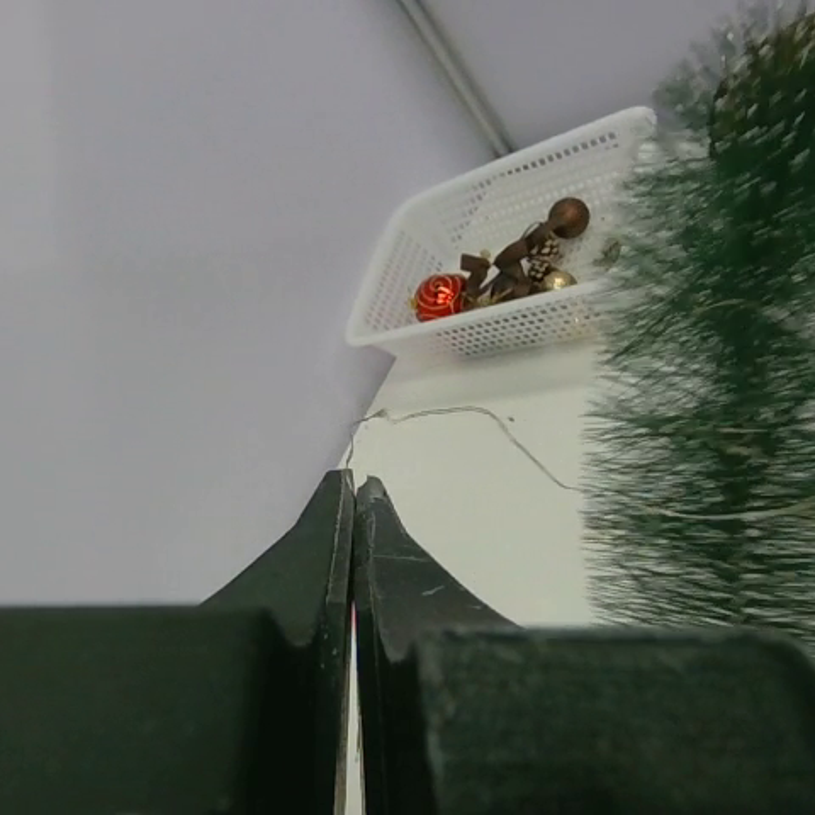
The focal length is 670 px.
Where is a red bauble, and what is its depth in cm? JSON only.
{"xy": [438, 296], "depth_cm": 78.8}
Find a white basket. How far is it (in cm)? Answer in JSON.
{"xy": [481, 211], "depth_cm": 87.0}
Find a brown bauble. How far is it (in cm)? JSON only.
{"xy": [567, 219], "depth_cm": 76.6}
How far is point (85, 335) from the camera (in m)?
0.642
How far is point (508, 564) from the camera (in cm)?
59.5
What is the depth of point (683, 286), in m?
0.256
